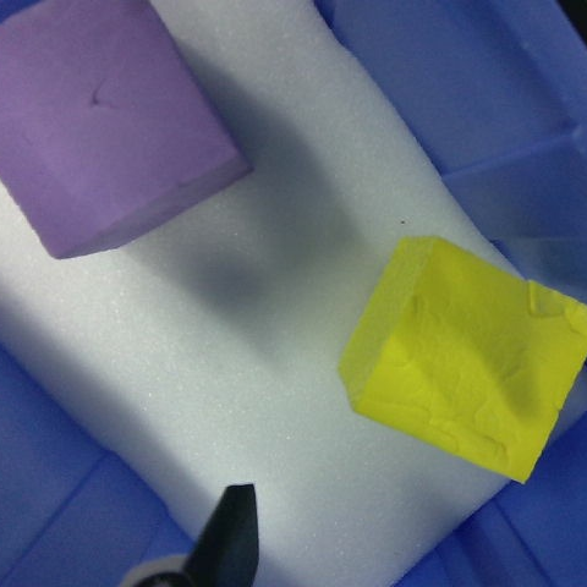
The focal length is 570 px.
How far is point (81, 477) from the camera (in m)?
0.196
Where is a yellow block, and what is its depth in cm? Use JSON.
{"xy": [472, 355], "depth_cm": 17.2}
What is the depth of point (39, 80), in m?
0.148
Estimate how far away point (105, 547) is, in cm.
18.3
